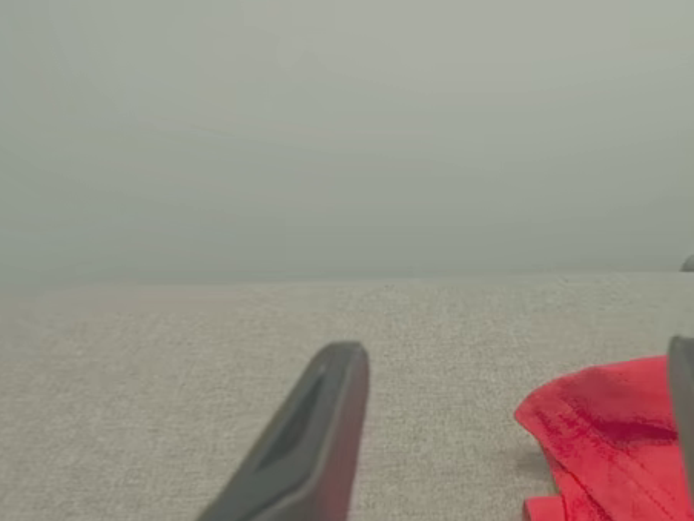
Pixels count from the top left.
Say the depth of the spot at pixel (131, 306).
42 centimeters

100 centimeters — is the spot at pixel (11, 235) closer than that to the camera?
Yep

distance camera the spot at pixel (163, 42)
63 centimeters

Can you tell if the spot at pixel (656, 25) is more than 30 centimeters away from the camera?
Yep

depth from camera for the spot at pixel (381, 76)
63 centimeters

